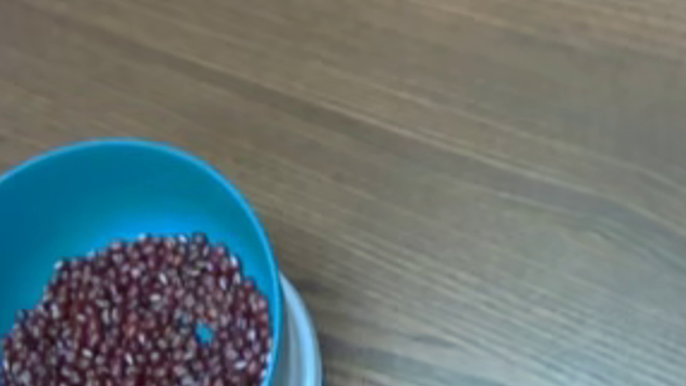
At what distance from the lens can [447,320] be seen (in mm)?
383

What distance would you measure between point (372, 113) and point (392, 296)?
109 mm

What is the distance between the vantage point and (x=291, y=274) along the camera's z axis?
1.352 feet

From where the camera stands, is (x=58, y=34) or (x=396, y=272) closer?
(x=396, y=272)

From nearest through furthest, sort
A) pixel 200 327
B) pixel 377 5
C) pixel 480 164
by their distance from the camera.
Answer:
pixel 200 327 < pixel 480 164 < pixel 377 5

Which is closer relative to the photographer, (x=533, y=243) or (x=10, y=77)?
(x=533, y=243)

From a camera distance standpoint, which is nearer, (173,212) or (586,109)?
(173,212)

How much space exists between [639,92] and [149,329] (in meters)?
0.279

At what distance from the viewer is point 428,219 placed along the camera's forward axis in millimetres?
409

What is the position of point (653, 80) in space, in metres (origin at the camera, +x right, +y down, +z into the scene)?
(0.167, -0.060, 0.416)

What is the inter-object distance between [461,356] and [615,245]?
0.095 m

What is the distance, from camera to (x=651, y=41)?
1.399 ft

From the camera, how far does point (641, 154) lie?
0.399 metres

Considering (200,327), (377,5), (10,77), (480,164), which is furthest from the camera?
(10,77)

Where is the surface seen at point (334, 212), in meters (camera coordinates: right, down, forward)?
(-0.004, 0.011, 0.423)

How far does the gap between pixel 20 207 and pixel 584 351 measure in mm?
269

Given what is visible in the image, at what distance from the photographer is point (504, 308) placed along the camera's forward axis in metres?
0.380

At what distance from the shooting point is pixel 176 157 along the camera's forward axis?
1.086ft

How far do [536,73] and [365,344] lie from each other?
17.7 centimetres

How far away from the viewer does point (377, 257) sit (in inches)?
15.98

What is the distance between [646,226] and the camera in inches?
15.06

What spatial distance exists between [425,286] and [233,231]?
0.103m

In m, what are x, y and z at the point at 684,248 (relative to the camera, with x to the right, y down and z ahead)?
(0.169, 0.027, 0.373)
